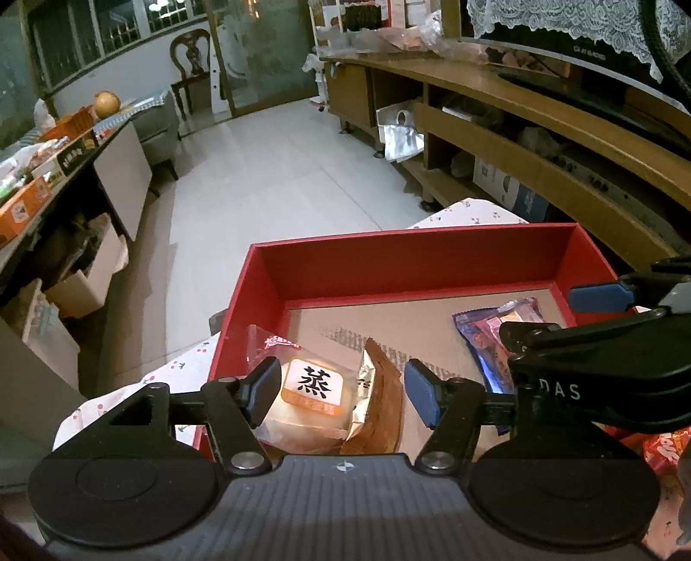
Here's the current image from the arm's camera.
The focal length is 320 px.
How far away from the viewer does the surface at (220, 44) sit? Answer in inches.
roughly 67.8 inches
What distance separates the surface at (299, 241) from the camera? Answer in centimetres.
roughly 24.4 centimetres
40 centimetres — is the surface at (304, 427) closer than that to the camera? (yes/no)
yes
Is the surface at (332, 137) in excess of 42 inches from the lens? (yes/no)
yes
